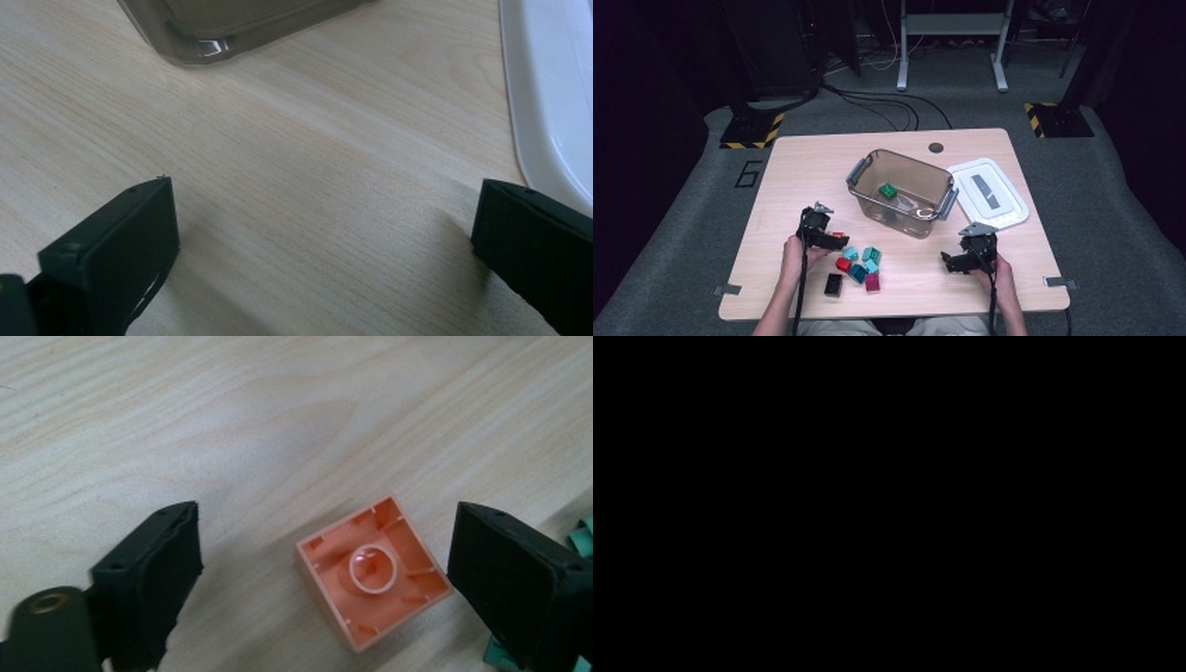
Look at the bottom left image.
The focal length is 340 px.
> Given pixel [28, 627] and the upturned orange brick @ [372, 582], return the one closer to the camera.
pixel [28, 627]
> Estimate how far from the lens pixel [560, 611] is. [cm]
6.2
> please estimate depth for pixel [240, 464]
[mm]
121
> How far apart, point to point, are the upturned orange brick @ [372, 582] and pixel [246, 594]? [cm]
4.1
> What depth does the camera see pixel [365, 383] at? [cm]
13.3
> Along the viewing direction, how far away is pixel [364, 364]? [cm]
13.6
